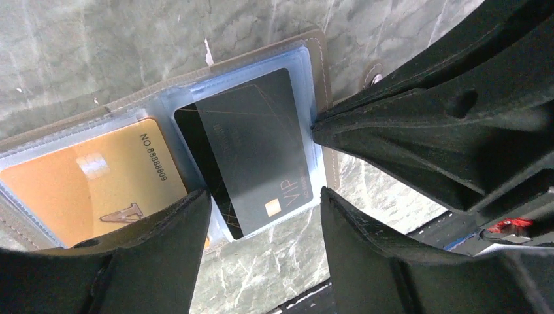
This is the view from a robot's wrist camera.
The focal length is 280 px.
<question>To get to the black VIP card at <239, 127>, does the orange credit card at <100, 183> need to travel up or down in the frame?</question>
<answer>Up</answer>
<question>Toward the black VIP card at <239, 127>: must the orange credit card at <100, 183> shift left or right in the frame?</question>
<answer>Right</answer>
